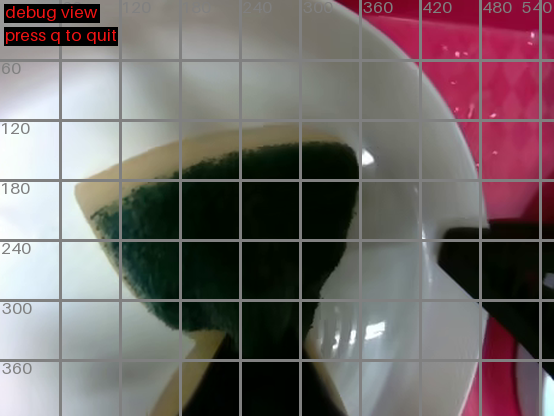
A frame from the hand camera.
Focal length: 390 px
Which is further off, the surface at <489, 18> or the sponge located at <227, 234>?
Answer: the surface at <489, 18>
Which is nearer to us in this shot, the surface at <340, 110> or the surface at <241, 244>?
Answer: the surface at <241, 244>
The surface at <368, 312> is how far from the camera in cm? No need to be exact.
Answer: 13 centimeters
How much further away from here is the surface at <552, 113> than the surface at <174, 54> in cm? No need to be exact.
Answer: 8 centimeters
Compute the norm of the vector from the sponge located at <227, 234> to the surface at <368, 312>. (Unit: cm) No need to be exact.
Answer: 7 centimeters
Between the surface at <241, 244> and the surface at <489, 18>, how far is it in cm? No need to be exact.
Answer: 13 centimeters
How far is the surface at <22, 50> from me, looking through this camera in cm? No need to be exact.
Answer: 7 centimeters
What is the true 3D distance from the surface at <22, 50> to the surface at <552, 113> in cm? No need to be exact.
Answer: 19 centimeters
